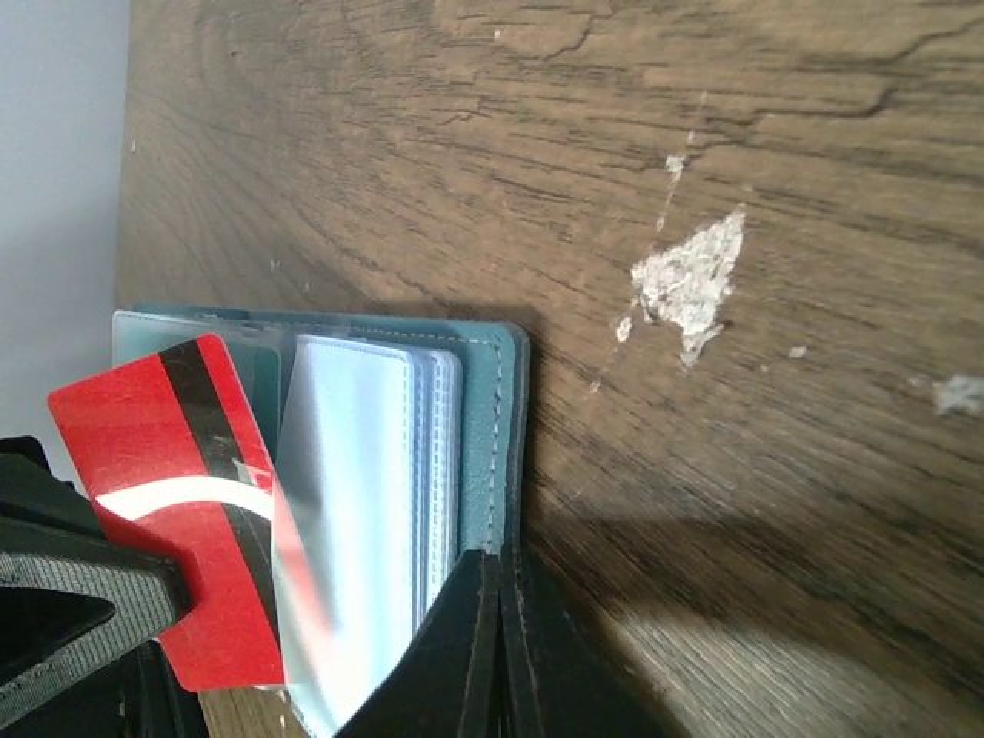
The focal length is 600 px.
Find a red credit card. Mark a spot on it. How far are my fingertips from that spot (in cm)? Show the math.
Where the fingertips would meet: at (498, 585), depth ≈ 9.5 cm
Red credit card: at (159, 431), depth ≈ 13.9 cm
Ahead = object depth − fingertip depth = 13.9 − 9.5 = 4.4 cm
Right of the fingertips ≈ -7.9 cm
Down from the fingertips ≈ -2.0 cm
Distance = √(ahead² + right² + down²) = √(4.4² + (-7.9)² + (-2.0)²) = 9.3 cm
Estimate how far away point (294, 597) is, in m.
0.139
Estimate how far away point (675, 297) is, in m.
0.076
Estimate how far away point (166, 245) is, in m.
0.321
